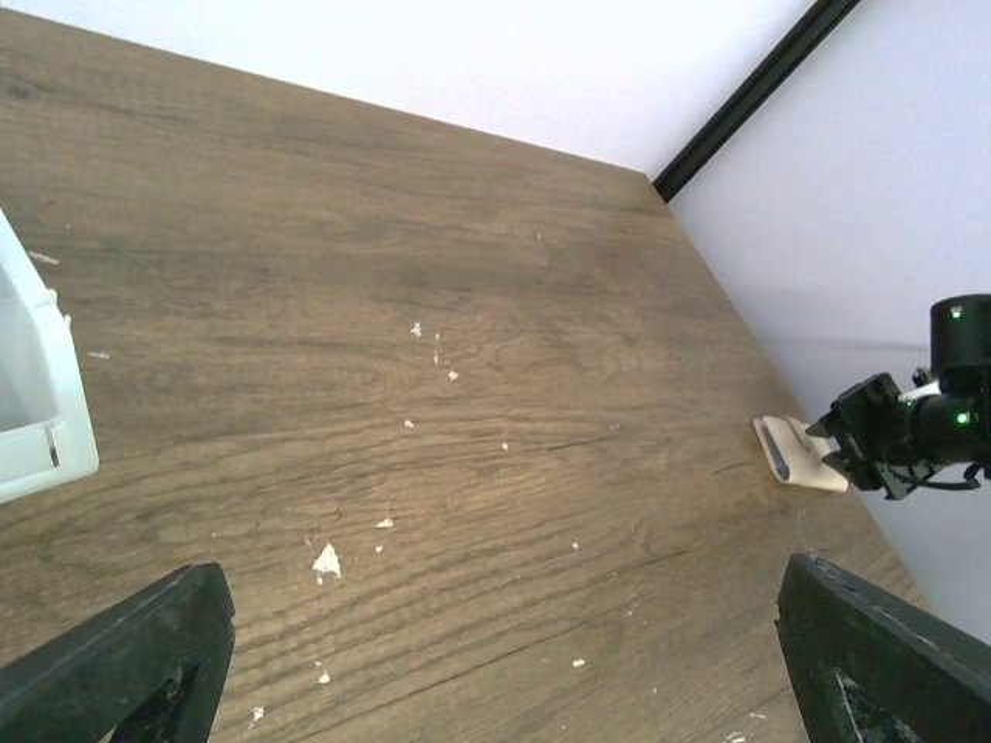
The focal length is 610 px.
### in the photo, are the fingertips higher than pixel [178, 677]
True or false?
true

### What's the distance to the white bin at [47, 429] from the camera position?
roughly 0.250 m

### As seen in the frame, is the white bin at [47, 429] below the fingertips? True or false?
false

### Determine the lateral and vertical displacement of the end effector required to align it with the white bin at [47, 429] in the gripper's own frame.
left: 0.190 m / down: 0.054 m

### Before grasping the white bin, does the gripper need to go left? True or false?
true

